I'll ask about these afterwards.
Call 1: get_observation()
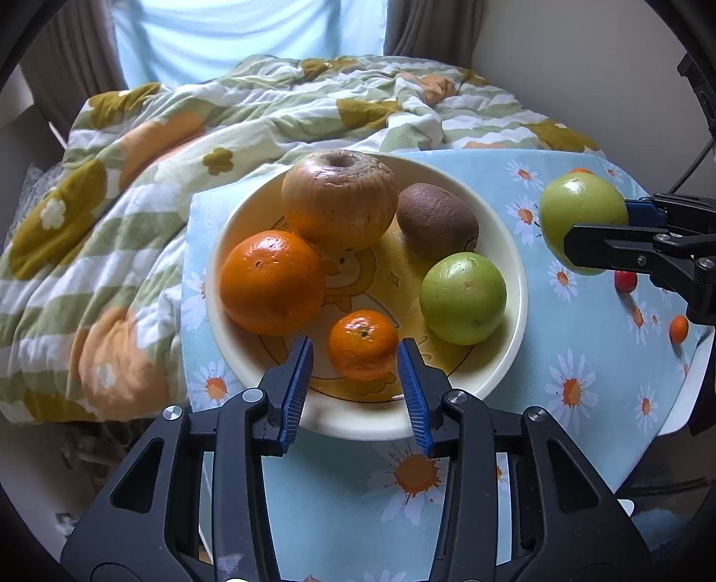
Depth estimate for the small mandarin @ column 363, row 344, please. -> Roughly 11.0 cm
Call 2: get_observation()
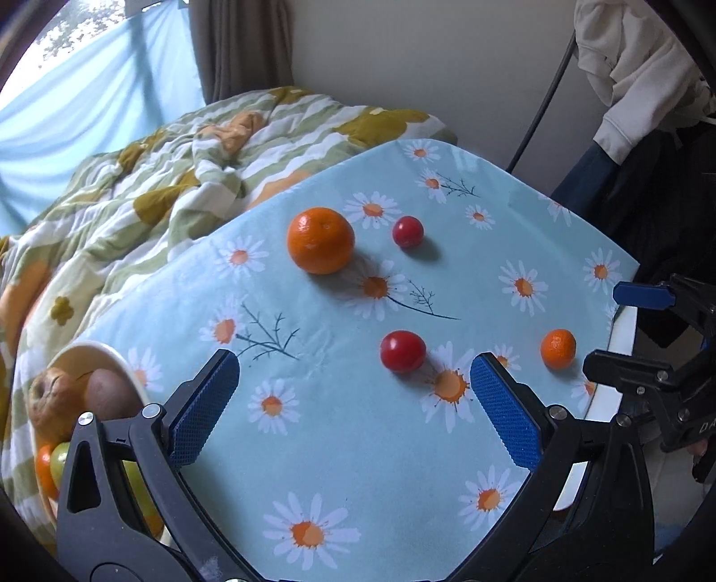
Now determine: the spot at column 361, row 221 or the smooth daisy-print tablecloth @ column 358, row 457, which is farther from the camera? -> The spot at column 361, row 221
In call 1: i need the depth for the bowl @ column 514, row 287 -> Roughly 15.3 cm
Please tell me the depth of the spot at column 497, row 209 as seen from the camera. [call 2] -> Roughly 31.1 cm
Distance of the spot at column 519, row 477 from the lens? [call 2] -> Roughly 14.0 cm
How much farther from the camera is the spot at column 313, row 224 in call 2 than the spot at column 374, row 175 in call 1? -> 6.7 cm
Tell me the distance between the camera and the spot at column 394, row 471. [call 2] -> Roughly 15.2 cm
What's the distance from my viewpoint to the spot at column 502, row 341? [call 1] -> Roughly 13.8 cm
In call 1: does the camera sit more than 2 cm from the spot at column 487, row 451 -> Yes
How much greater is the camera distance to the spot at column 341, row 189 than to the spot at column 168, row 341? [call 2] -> Roughly 11.9 cm
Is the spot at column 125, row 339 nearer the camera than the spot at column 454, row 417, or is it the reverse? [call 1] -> The spot at column 454, row 417
